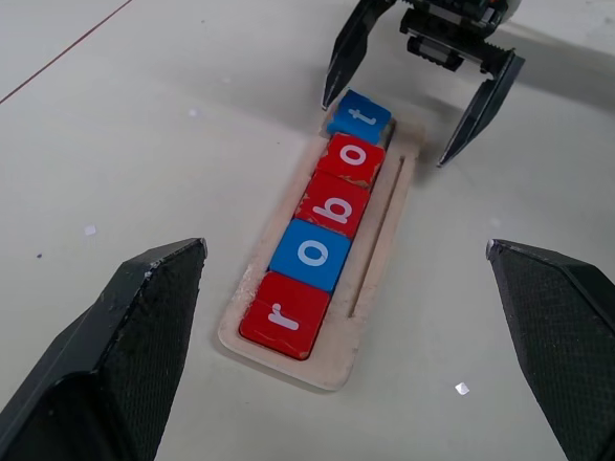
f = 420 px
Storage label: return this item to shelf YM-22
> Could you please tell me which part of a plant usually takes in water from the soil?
The roots
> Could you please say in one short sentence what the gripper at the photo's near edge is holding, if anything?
The gripper is not holding anything.
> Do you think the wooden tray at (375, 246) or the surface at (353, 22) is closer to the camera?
the wooden tray at (375, 246)
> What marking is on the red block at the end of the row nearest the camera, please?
A white letter r
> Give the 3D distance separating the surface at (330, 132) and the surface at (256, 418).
0.161 meters
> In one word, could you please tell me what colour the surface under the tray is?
White
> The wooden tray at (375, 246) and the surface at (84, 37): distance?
0.241 meters
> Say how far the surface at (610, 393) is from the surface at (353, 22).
0.239 meters
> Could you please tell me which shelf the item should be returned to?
Shelf YM-22
